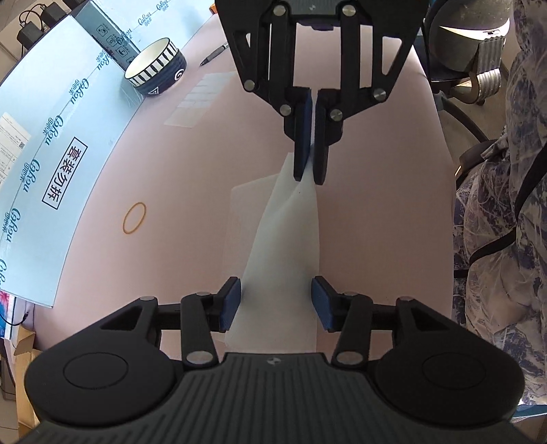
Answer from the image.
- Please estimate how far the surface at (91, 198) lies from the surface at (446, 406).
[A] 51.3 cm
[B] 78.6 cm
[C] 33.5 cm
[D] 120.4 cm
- A
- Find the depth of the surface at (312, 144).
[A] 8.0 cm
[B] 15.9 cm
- B
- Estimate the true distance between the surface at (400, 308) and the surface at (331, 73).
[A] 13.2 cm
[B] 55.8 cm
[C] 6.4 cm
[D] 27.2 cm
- D
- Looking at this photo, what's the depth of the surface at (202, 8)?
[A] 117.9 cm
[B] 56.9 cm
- B
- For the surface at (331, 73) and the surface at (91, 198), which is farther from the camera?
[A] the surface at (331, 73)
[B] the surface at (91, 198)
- B
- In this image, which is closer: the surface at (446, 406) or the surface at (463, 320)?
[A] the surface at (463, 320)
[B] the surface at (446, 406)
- B
